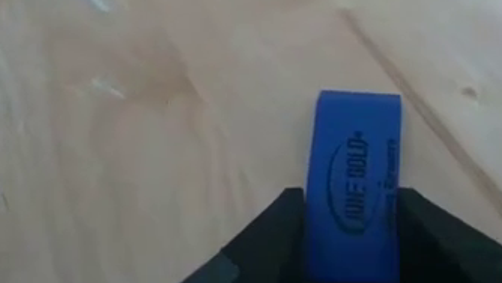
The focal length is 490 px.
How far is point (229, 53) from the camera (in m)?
0.124
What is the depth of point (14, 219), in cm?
10.6
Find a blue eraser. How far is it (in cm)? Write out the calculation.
Pixel: (355, 188)
Opposite edges: (305, 189), (397, 191)
Size in the image = sqrt((397 - 305)**2 + (191 - 189)**2) = 92 px
Actual size ~ 1.9 cm
Depth = focal length * actual size / size in the image = 490 * 1.9 / 92 = 10.1 cm
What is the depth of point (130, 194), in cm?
10.7
